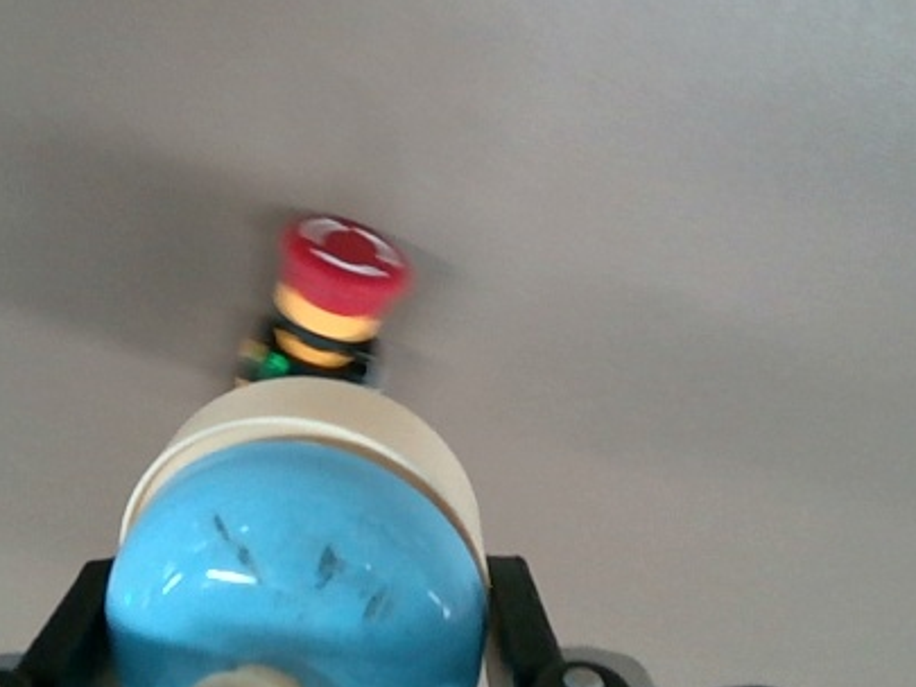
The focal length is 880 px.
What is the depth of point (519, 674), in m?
0.118
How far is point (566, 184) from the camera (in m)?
0.270
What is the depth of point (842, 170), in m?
0.266
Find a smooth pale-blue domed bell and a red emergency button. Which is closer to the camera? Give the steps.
Smooth pale-blue domed bell: at (299, 588), depth ≈ 11.3 cm
Red emergency button: at (340, 261), depth ≈ 25.2 cm
Compare the depths: 11.3 < 25.2
Closer: smooth pale-blue domed bell
